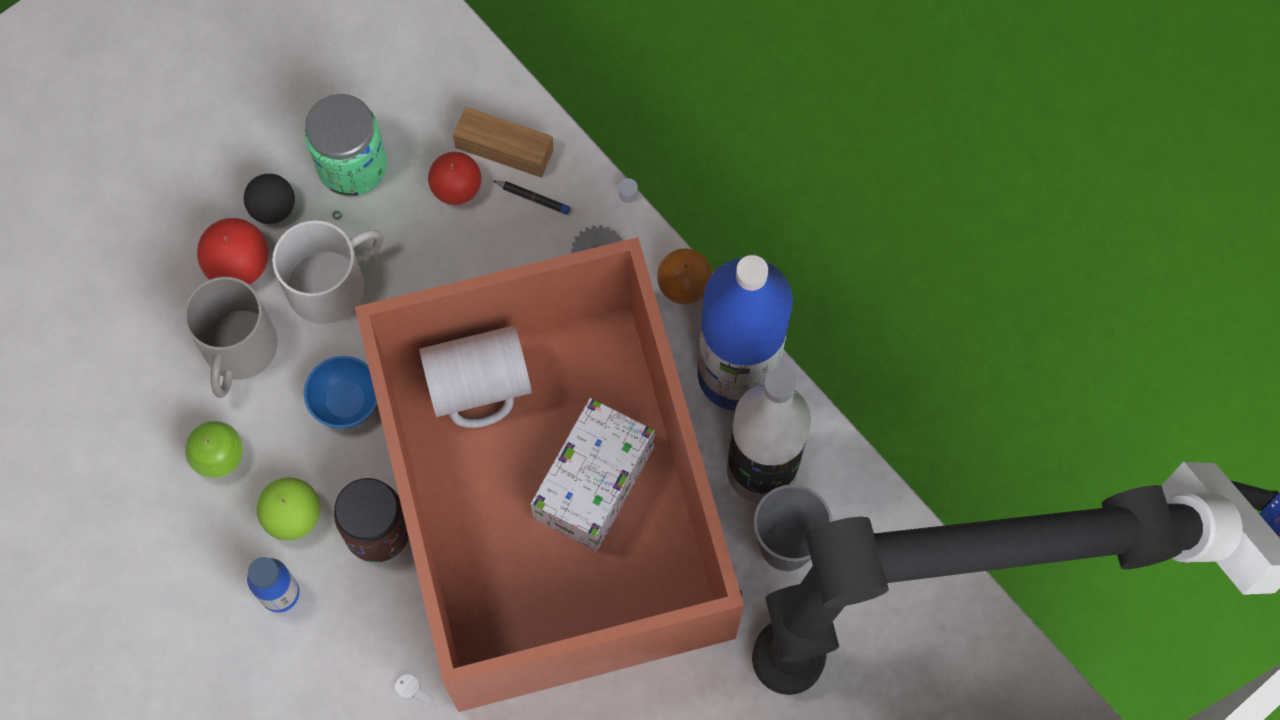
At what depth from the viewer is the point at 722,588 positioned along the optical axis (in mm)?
2007

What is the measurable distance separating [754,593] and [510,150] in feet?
1.857

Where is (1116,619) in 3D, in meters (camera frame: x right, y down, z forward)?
(0.652, 0.355, 2.769)

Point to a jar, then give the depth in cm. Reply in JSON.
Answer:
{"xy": [371, 520], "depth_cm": 207.1}

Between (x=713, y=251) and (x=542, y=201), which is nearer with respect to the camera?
(x=542, y=201)

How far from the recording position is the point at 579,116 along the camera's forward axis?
3.013 metres

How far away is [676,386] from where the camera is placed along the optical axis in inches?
80.32

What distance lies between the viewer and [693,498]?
207.3 centimetres

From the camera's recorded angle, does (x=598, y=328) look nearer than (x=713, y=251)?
Yes

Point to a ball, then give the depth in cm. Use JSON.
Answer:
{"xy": [269, 198], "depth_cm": 223.2}

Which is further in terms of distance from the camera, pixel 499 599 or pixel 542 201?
pixel 542 201

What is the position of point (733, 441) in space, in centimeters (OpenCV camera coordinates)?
(9.5, 8.3, 205.6)

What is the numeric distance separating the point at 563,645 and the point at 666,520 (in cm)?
25.7

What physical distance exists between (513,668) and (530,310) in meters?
0.412

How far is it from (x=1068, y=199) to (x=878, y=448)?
1.577ft

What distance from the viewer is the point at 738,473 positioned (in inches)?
83.20

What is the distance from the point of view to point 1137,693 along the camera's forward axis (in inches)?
107.74

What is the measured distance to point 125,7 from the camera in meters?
2.369

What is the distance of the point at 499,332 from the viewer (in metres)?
2.141
